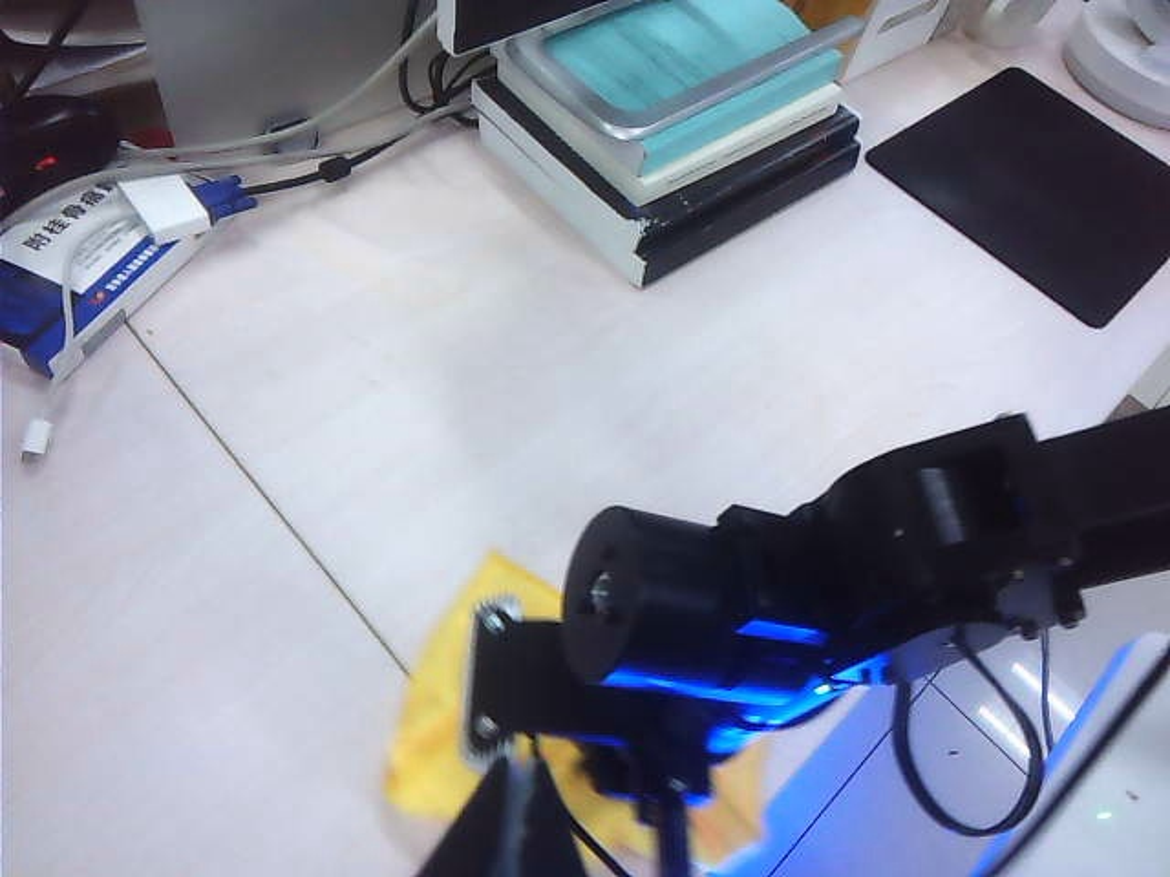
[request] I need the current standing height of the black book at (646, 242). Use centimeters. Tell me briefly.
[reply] Its top is 5 cm up.
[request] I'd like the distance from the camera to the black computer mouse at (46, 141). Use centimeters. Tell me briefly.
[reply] It's 55 cm away.
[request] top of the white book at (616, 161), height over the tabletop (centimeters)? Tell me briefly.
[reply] It reaches 8 cm.
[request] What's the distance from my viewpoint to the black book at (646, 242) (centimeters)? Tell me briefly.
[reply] Its depth is about 64 cm.
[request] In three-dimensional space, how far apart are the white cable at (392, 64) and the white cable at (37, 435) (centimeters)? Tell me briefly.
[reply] They're about 37 cm apart.
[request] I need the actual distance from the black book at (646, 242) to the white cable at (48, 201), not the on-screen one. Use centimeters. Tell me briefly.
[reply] About 42 cm.
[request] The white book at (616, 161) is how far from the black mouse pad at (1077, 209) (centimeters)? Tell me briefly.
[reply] Roughly 49 cm in a straight line.
